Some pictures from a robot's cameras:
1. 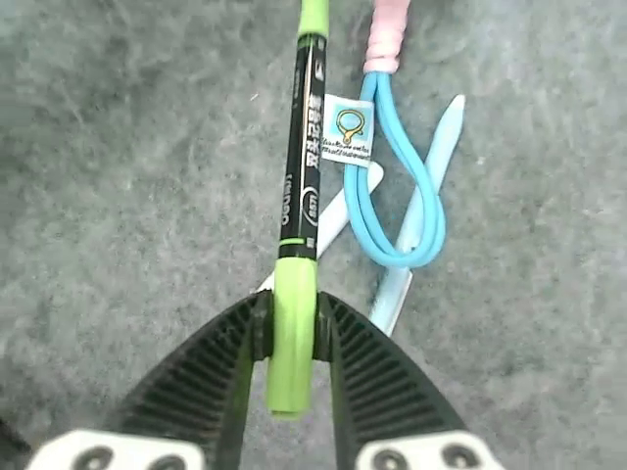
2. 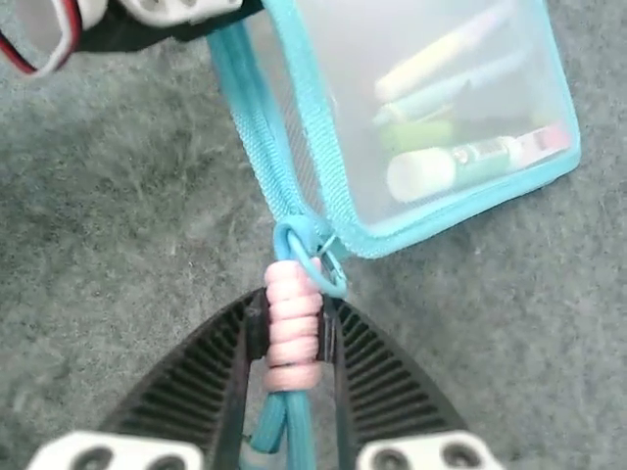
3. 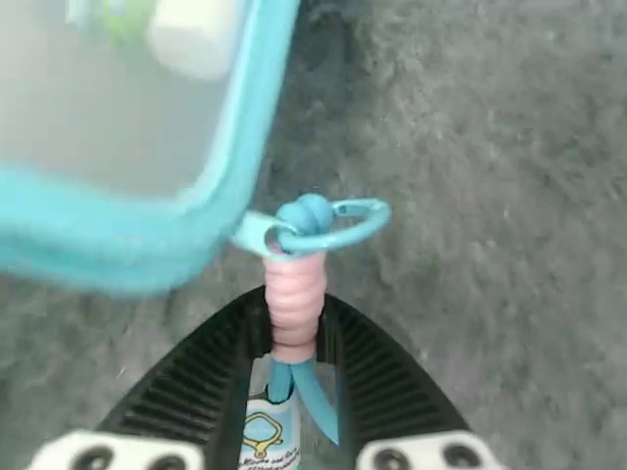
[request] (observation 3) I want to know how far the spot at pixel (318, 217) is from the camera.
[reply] The camera is 116 millimetres from the spot at pixel (318, 217).
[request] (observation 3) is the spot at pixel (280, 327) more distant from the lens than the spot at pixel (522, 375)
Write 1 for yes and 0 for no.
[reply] 0
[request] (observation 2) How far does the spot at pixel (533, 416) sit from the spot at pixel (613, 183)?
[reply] 154 millimetres or so.
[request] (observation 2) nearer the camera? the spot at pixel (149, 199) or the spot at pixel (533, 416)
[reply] It's the spot at pixel (149, 199).
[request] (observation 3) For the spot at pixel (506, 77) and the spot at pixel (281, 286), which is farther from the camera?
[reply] I'd go with the spot at pixel (506, 77).
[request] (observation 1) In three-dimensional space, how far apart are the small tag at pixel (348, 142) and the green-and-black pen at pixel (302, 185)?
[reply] I'd say 64 millimetres.
